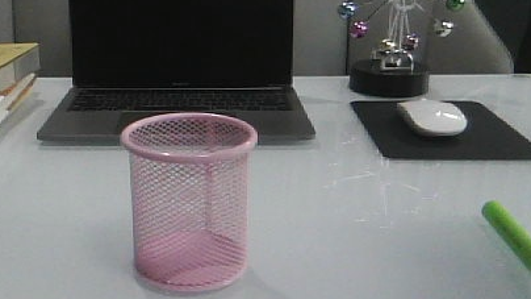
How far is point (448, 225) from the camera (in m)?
0.526
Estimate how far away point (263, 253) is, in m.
0.488
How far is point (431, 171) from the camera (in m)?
0.630
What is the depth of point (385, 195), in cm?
57.8
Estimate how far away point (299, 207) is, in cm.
56.1
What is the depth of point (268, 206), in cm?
56.5
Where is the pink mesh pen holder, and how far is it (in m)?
(191, 170), 0.393 m
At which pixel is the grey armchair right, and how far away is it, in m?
(350, 7), 1.144 m
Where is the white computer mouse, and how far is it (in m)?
(429, 116), 0.702 m
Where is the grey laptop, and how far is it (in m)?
(161, 21), 0.867 m
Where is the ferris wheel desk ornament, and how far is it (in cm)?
(392, 71), 87.6 cm
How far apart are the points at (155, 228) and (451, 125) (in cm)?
41.4
